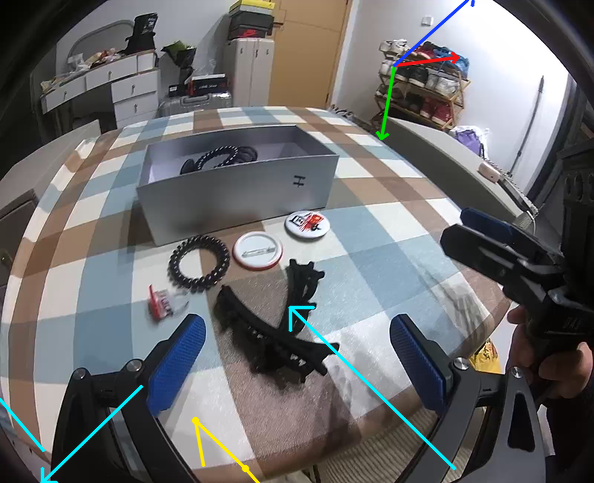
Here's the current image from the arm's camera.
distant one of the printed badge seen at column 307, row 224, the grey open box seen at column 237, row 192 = The printed badge
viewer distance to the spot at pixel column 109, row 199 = 21.4 centimeters
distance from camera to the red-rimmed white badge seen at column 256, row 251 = 18.9 centimeters
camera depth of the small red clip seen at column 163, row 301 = 13.4 centimeters
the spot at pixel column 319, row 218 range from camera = 22.5 centimeters
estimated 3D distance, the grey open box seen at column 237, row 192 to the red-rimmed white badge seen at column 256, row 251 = 5.2 centimeters
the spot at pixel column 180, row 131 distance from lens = 37.1 centimeters
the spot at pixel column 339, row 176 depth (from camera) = 30.6 centimeters
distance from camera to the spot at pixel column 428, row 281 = 19.9 centimeters
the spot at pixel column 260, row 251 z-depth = 19.0 centimeters
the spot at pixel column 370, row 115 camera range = 181.9 centimeters
